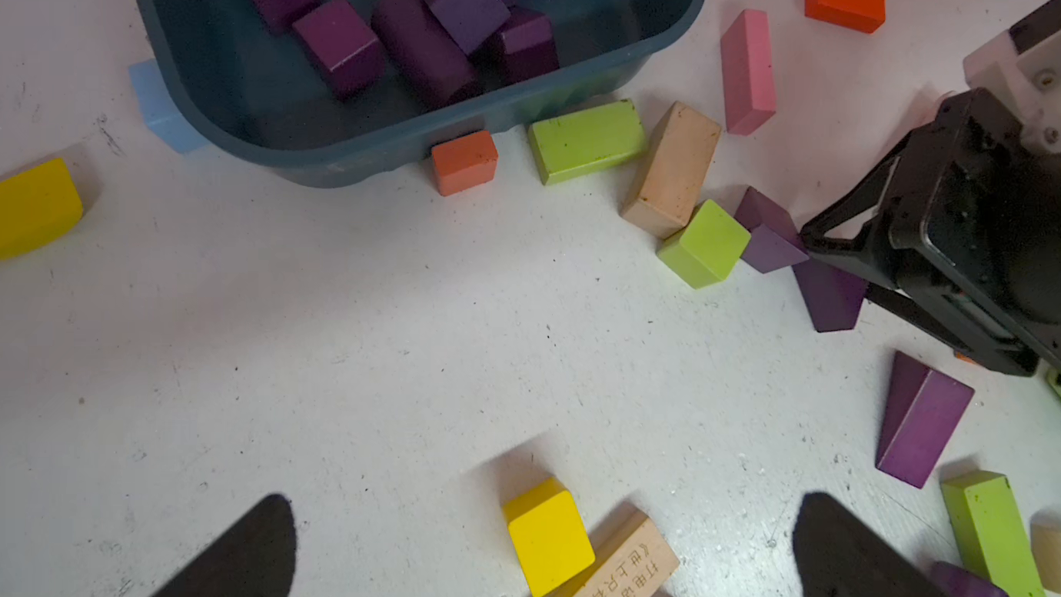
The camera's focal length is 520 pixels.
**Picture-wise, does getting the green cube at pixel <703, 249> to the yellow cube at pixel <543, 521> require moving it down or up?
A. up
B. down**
B. down

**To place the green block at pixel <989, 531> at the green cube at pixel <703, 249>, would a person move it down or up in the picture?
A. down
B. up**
B. up

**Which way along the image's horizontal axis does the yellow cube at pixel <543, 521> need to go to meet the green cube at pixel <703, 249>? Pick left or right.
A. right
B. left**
A. right

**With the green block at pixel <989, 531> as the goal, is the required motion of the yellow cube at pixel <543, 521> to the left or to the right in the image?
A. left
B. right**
B. right

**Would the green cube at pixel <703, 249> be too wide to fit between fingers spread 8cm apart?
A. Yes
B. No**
B. No

